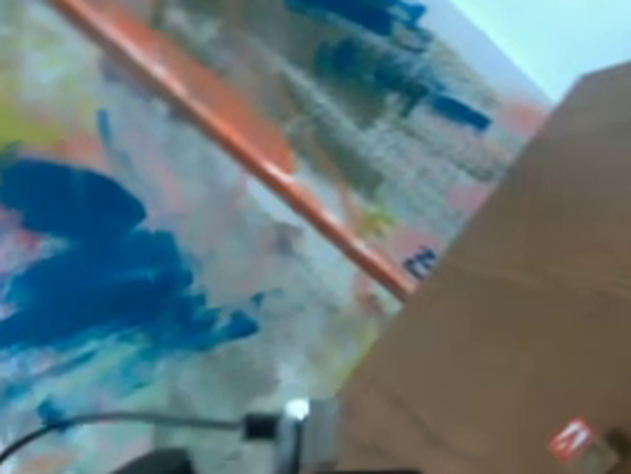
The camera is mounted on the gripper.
<question>distance the spot at column 133, row 472 and the spot at column 218, row 360
Report lengths in m.</question>
<answer>0.80 m</answer>
<question>Out of the spot at column 133, row 472 and the spot at column 322, row 284, which one is the farther away?</question>
<answer>the spot at column 322, row 284</answer>
<question>The spot at column 463, row 403 — depth, in m?</question>
<answer>0.74 m</answer>
<question>Tell me the distance from the viewpoint to the spot at column 223, row 187. Report lengths in m.</question>
<answer>1.21 m</answer>
